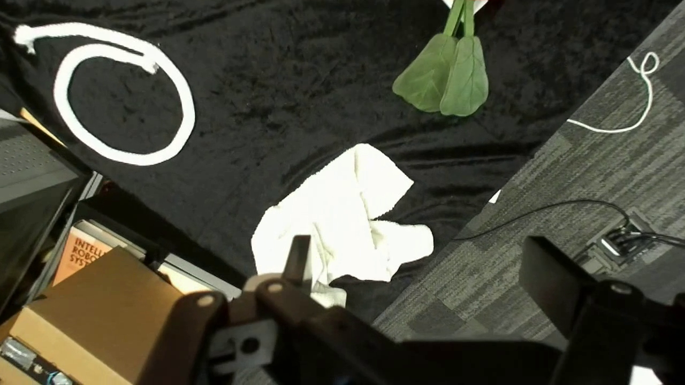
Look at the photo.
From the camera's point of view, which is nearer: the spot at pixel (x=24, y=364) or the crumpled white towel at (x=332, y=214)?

the crumpled white towel at (x=332, y=214)

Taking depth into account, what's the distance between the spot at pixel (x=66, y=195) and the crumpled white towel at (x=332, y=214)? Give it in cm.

141.3 cm

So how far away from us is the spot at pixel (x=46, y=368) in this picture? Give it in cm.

76.6 cm

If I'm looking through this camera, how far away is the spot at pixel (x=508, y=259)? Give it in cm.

143.6 cm

